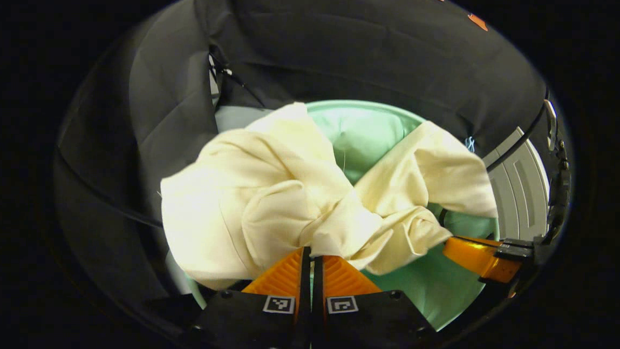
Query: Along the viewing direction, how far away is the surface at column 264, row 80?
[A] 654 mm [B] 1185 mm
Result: [A] 654 mm
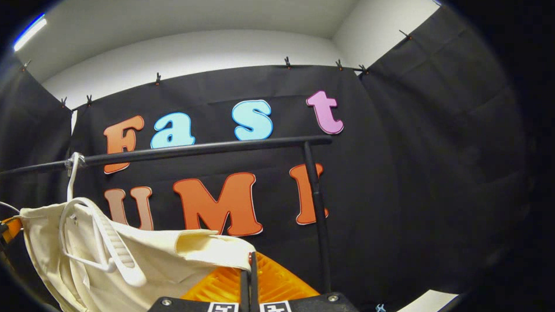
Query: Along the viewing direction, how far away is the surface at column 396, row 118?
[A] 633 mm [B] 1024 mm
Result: [B] 1024 mm
